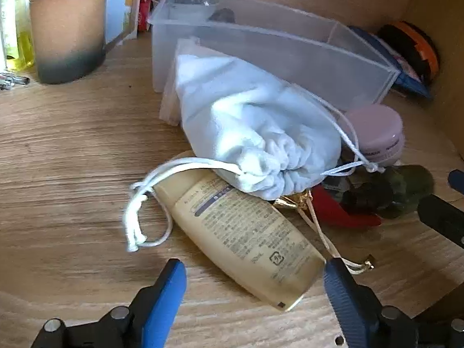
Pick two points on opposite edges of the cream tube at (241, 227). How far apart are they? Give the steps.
Real size ~ 4.5 cm
Endpoints: (211, 261), (266, 202)
Size in the image = sqrt((266 - 211)**2 + (261 - 202)**2) = 81 px
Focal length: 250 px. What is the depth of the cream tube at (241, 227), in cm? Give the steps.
Distance from the camera = focal length * real size / size in the image = 250 * 4.5 / 81 = 13.9 cm
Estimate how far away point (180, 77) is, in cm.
15.1
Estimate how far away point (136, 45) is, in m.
0.26
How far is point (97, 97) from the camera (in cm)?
19.4
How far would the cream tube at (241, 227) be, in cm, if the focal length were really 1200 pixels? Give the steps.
Distance from the camera = focal length * real size / size in the image = 1200 * 4.5 / 81 = 66.7 cm
